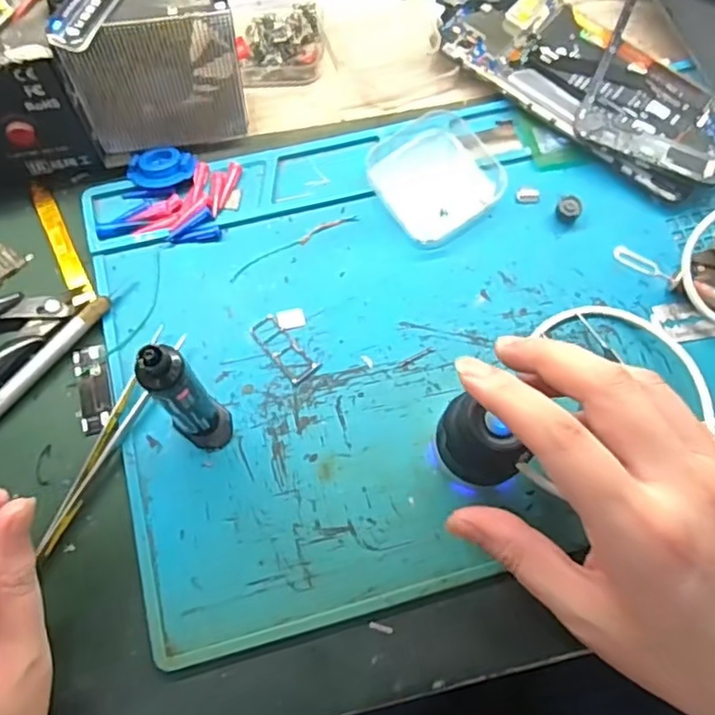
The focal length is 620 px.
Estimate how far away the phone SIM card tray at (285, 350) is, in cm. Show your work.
Opposite edges: (258, 321), (309, 378)
True span across the view ≈ 3.8 cm
Apparent span = √((309 − 258)² + (378 − 321)²) = 76 px
Distance = focal length × true span / apparent span = 620 × 3.8 / 76 = 31.0 cm
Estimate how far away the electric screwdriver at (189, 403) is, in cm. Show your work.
Opposite edges: (141, 347), (223, 447)
True span across the view ≈ 5.4 cm
Apparent span = √((223 − 141)² + (447 − 347)²) = 129 px
Distance = focal length × true span / apparent span = 620 × 5.4 / 129 = 26.0 cm
